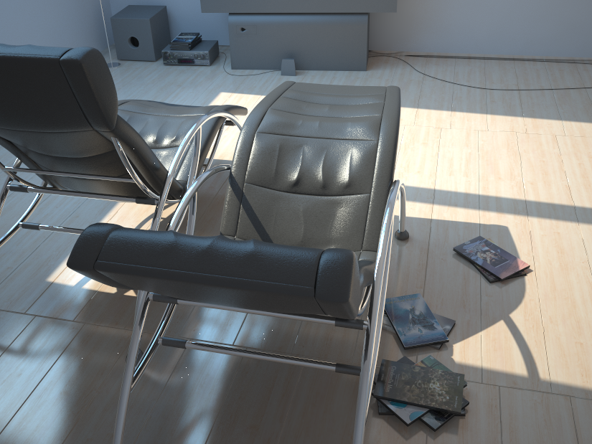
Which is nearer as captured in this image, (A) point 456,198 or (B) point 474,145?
(A) point 456,198

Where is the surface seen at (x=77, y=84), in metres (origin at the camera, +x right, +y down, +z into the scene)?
(-0.73, -0.46, 2.09)

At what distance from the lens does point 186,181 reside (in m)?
3.08

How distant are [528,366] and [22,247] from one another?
2.53m

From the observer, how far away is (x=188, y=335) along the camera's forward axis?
273 centimetres

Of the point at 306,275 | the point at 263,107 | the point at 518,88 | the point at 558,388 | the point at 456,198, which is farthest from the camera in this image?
the point at 518,88

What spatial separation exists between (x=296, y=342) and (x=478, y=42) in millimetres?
3986

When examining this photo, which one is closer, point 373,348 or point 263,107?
point 373,348

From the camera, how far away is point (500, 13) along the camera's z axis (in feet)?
18.0

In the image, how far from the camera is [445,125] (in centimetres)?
449

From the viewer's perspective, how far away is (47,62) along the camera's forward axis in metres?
2.05

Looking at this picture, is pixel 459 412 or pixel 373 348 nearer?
pixel 373 348

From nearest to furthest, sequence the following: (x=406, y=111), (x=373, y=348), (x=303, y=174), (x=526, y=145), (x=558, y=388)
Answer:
(x=373, y=348)
(x=558, y=388)
(x=303, y=174)
(x=526, y=145)
(x=406, y=111)

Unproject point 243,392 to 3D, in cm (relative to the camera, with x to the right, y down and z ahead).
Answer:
(-20, 65, 245)

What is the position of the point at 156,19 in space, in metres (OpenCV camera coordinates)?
(-1.31, -1.89, 5.88)

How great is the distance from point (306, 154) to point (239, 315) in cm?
77

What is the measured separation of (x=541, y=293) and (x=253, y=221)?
1336 mm

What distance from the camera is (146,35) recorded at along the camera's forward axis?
5.84 metres

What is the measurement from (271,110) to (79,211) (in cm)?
139

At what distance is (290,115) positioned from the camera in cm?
297

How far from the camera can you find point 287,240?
8.79 ft

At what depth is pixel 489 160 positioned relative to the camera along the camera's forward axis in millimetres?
4021

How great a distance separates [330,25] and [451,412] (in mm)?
3895
